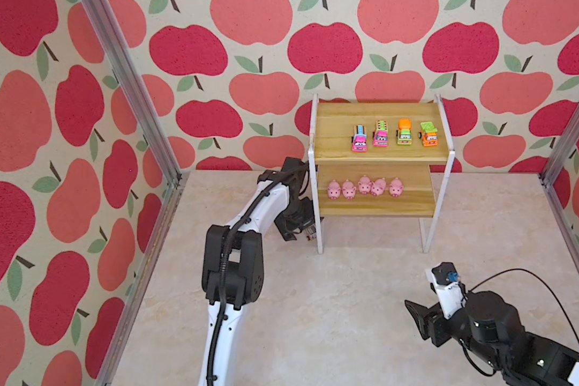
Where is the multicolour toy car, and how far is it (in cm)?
(428, 134), 81.2 cm
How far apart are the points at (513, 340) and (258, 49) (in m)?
0.843
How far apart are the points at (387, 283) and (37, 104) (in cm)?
82.2
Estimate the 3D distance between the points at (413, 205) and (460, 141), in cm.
36.1
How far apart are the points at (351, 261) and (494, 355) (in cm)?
50.0
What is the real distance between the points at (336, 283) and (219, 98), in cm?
58.7
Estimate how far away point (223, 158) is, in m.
1.225
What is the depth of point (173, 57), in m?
0.972
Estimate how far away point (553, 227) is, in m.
1.107
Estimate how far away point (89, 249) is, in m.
0.858
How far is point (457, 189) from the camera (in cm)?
120.6
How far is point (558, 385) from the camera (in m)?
0.524
